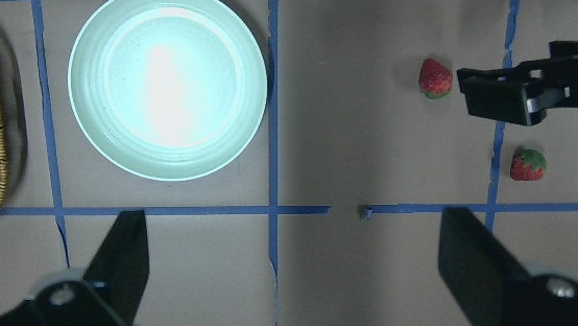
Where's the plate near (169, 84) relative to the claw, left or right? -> Left
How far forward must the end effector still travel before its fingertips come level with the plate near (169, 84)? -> 13.4 in
